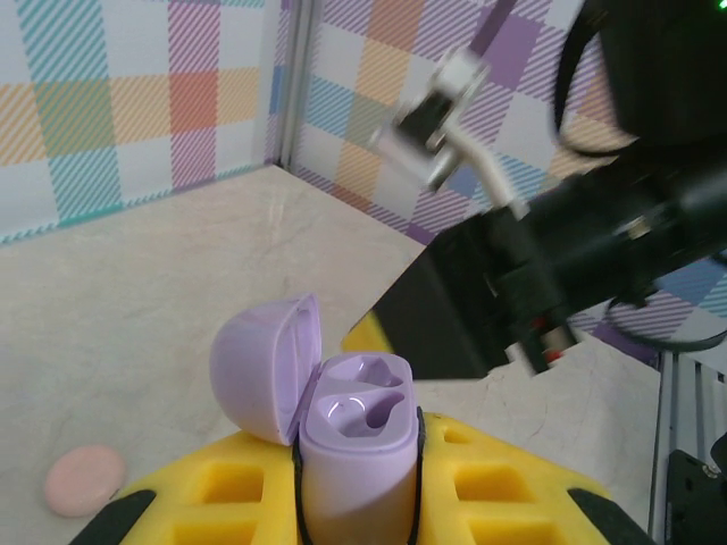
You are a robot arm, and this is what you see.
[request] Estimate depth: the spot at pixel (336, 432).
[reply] about 2.8 inches
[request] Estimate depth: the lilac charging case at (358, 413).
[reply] about 3.2 inches
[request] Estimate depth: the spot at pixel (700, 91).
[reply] about 5.8 inches
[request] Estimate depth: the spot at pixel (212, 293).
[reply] about 20.7 inches
